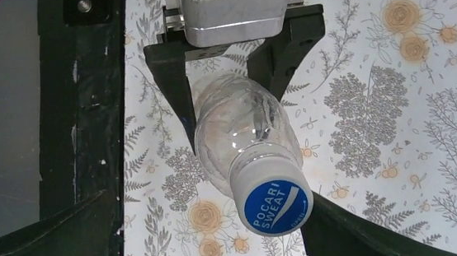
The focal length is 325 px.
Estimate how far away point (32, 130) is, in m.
0.45
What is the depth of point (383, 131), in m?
0.37
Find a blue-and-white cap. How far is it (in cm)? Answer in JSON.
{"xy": [275, 203], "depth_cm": 12.4}
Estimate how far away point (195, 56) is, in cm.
21.2
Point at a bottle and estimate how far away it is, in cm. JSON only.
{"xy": [245, 131], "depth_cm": 16.1}
